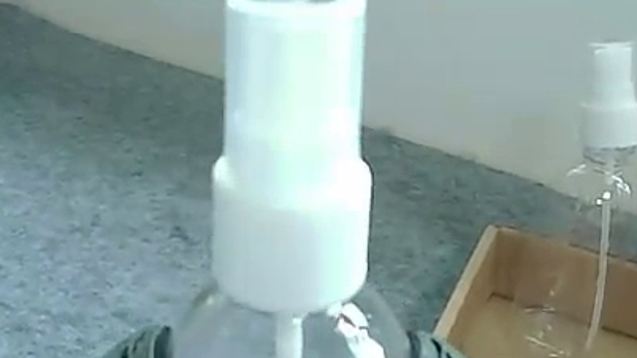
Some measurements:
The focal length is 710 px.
<question>To reach the bottle @ (558, 285), does the white cap @ (290, 175) need to go left or right, judging by the image?</question>
<answer>right</answer>
<question>Is the white cap @ (290, 175) wider than 0.037 metres in width? Write 1 for yes and 0 for no.</question>
<answer>0</answer>
<question>Ignoring horizontal offset, is the white cap @ (290, 175) down or up from the bottle @ (558, 285) in the frame?</question>
<answer>up</answer>
